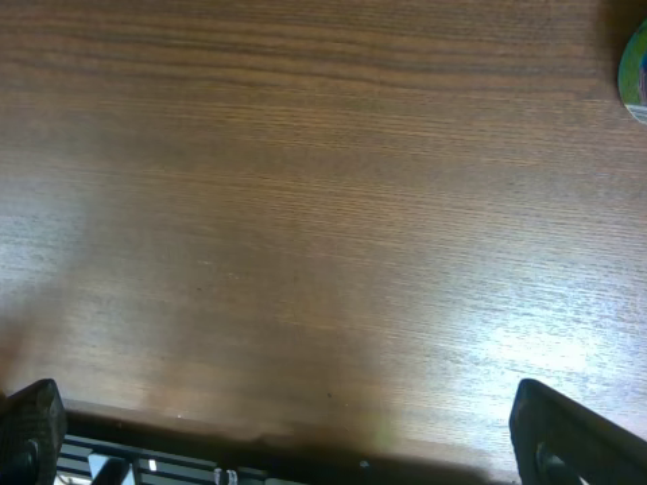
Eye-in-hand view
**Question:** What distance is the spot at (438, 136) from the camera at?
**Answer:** Approximately 0.279 m

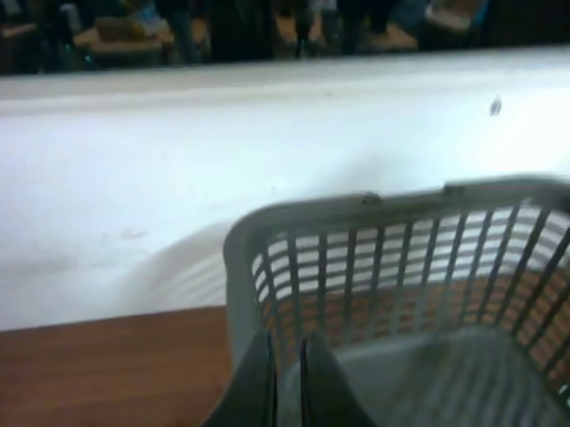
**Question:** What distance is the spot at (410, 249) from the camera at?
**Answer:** Approximately 0.489 m

